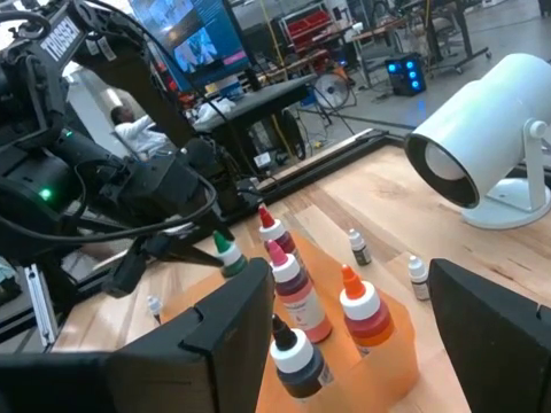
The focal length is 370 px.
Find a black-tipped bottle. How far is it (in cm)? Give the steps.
Pixel: (304, 373)
Edges: (276, 365), (310, 344)
Span in pixels = sqrt((310 - 276)**2 + (365 - 344)**2) = 40 px
Actual span ~ 2.7 cm
Distance from the camera = focal length * actual span / span in pixels = 370 * 2.7 / 40 = 25.0 cm
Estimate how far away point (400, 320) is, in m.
0.287
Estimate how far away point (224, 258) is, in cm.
42.5
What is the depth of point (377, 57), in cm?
441.9
